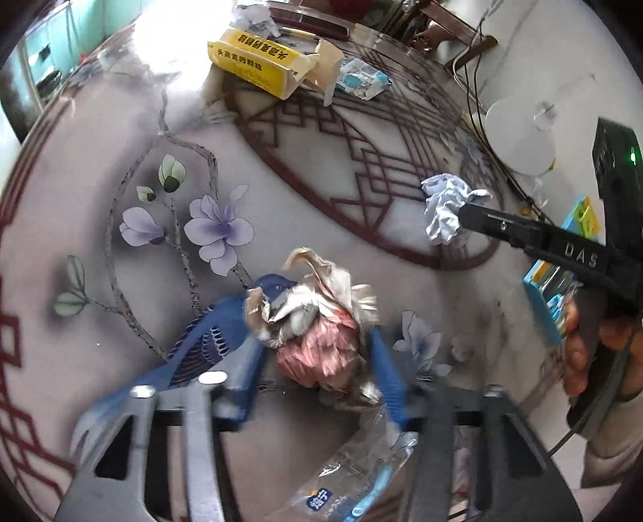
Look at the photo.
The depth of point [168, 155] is 14.1 centimeters.
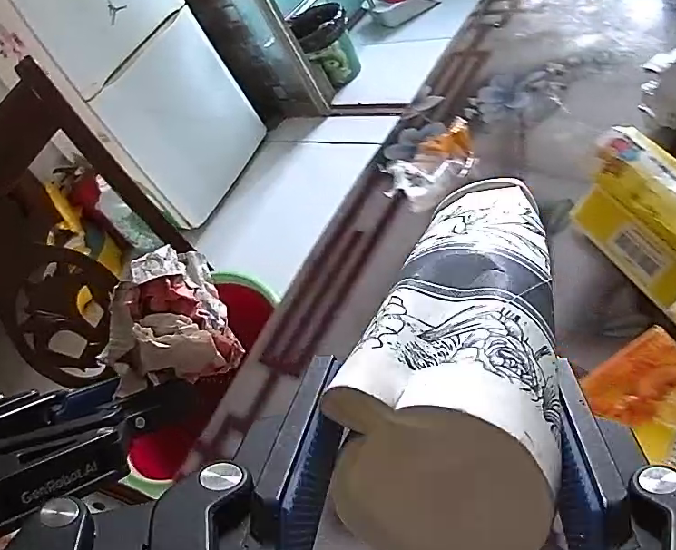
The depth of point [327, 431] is 10.2 centimeters.
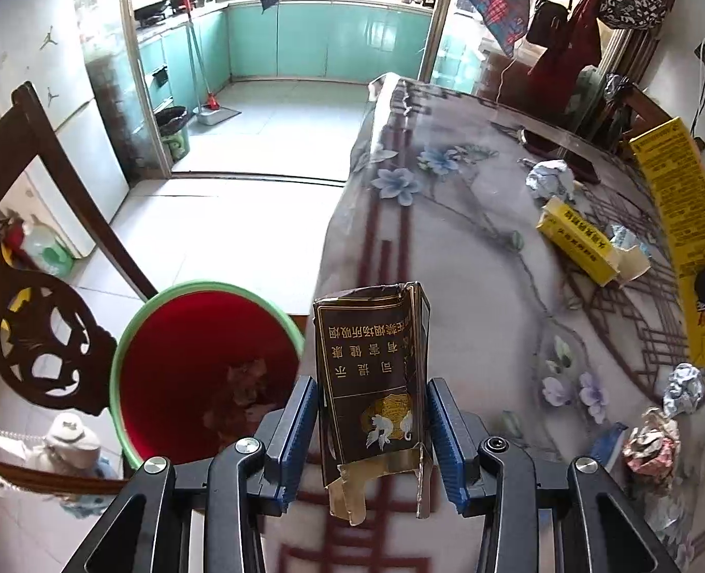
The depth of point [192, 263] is 115.8 centimeters.
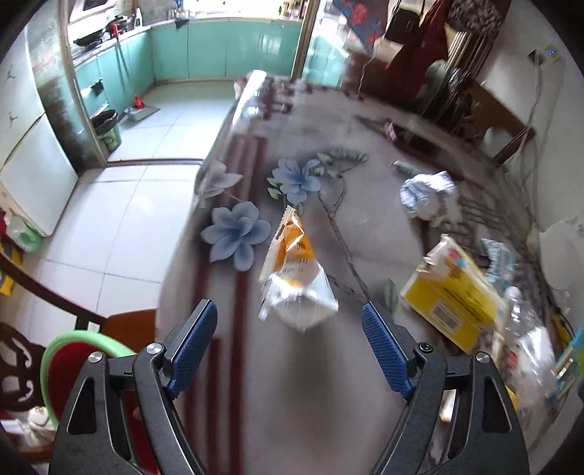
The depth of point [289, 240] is 15.7 centimeters.
